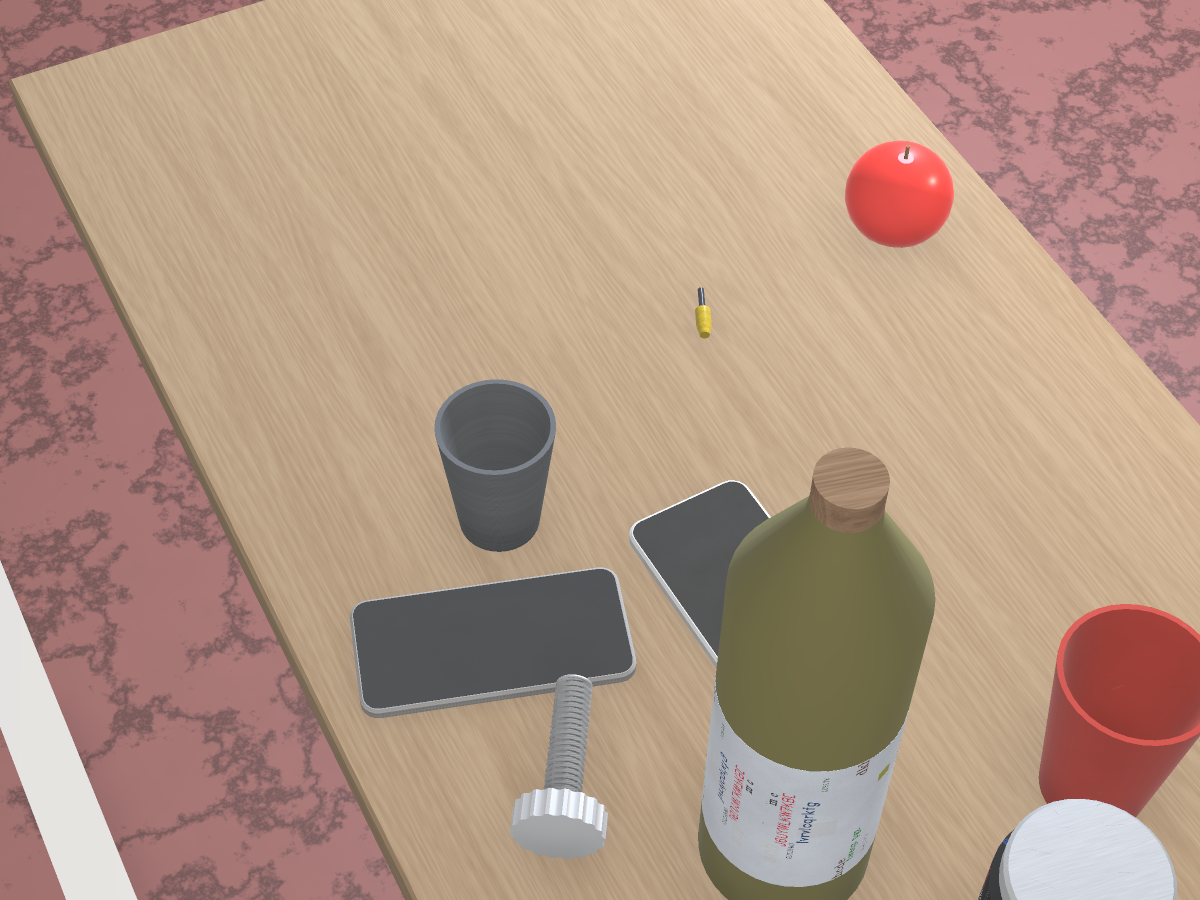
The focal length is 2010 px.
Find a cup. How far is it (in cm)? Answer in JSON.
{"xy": [496, 442], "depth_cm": 113.4}
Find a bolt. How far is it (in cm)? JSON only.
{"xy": [562, 800], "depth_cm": 98.9}
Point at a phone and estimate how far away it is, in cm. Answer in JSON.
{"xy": [489, 641], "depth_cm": 109.1}
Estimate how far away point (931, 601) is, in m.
0.838
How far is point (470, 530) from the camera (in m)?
1.127
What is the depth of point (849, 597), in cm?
80.3
